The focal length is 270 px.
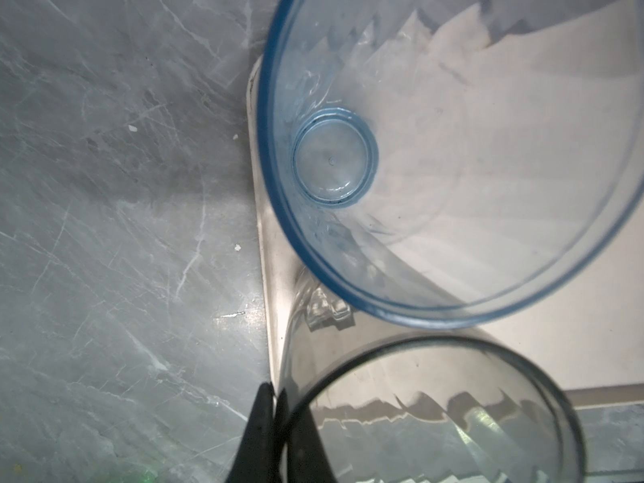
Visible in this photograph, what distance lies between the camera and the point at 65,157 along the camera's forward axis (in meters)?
0.164

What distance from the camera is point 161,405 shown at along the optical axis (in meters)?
0.212

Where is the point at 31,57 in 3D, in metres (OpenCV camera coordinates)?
(-0.187, -0.112, 0.150)

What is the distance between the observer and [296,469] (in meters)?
0.060

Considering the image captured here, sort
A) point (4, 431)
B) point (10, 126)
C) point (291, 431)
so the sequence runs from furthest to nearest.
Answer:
point (4, 431) > point (10, 126) > point (291, 431)

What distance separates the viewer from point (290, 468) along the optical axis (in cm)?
6.2

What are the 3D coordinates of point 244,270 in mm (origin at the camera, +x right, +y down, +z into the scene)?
(-60, 21, 201)

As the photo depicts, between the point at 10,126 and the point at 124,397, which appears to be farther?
the point at 124,397

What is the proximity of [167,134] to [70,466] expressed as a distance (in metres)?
0.288

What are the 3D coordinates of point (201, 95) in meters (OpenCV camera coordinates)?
(-0.082, -0.092, 0.172)

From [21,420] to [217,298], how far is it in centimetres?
20.3

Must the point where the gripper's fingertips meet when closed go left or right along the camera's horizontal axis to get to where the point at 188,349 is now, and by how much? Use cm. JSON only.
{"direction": "left", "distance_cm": 9.5}

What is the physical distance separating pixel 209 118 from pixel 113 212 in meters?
0.094

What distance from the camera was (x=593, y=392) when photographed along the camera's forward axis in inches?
10.64

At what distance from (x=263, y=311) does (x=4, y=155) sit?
210 mm

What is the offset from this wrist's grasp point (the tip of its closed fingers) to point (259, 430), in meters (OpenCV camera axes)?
(-0.002, -0.006, -0.024)

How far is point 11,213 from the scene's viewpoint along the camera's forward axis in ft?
0.538

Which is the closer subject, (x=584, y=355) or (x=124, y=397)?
(x=124, y=397)

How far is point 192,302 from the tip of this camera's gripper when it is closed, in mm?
138

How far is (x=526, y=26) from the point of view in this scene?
195mm

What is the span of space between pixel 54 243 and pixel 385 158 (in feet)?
0.811

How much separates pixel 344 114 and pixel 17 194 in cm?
23.6

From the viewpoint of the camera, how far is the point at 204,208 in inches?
7.36

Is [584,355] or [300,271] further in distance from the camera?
[584,355]

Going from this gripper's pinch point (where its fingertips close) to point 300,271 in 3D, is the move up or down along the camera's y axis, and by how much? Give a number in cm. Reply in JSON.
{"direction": "up", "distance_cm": 3.1}

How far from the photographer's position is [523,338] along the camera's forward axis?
0.814 feet

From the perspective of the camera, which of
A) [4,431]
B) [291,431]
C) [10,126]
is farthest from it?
[4,431]
